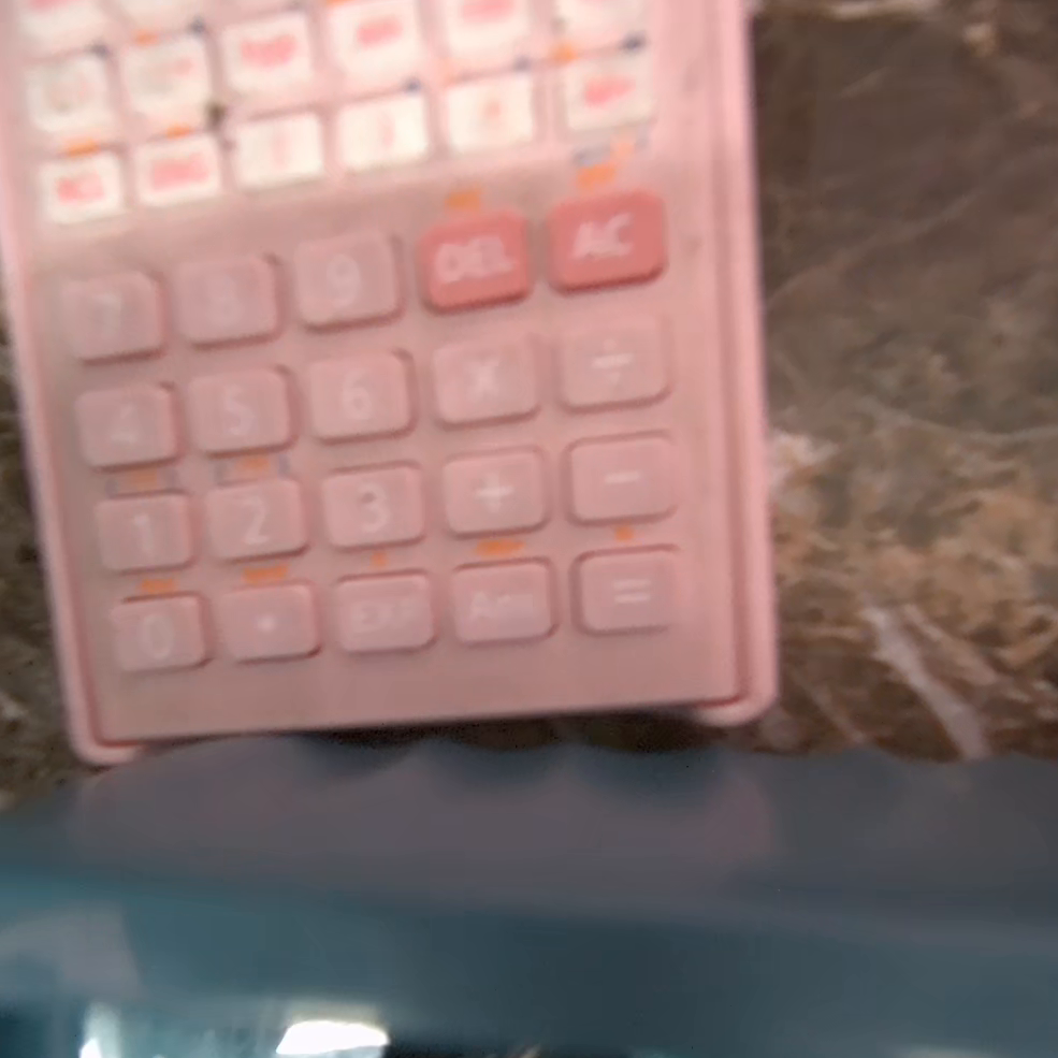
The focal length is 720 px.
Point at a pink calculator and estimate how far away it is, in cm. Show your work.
Position in the image: (373, 222)
Edges: (19, 375), (759, 335)
Size in pixels = √((759 - 19)² + (375 - 335)²) = 741 px
True size ≈ 7.9 cm
Depth = focal length × true size / size in pixels = 720 × 7.9 / 741 = 7.7 cm
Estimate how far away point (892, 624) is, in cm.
8.7
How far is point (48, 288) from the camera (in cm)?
7.8
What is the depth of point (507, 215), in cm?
7.2
